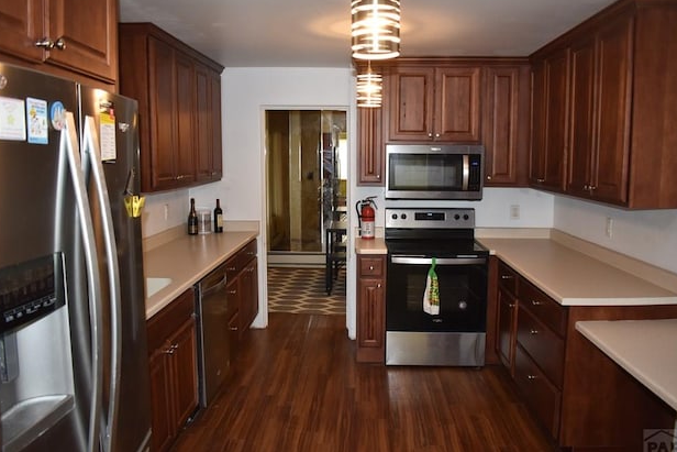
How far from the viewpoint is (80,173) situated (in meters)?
1.33

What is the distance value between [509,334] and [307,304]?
2700 millimetres

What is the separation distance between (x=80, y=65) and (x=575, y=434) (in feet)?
8.82

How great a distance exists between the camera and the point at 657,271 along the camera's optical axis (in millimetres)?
2990

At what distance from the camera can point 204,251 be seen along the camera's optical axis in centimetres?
389

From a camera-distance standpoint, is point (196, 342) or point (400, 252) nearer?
point (196, 342)

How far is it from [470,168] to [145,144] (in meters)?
2.38

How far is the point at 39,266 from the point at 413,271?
3110 mm

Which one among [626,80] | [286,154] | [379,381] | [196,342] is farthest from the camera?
[286,154]

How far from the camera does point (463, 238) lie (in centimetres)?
461

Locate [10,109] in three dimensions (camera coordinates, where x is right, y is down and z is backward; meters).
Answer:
(-0.68, -0.24, -1.15)

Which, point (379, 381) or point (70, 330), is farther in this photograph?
point (379, 381)

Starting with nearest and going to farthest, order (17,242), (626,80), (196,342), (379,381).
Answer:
(17,242) → (626,80) → (196,342) → (379,381)

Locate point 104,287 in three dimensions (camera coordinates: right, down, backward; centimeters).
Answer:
(-62, 16, -150)

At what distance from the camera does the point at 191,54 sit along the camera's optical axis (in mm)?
3959

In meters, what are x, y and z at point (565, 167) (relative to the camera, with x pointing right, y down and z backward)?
(1.43, -0.37, -3.55)

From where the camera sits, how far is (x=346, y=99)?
15.8ft

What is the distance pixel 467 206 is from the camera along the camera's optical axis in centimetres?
469

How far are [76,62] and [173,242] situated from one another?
2795 millimetres

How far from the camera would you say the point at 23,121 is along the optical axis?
1.19 m

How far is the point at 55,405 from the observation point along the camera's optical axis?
4.37ft

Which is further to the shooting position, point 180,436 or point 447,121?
point 447,121

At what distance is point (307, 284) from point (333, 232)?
900mm
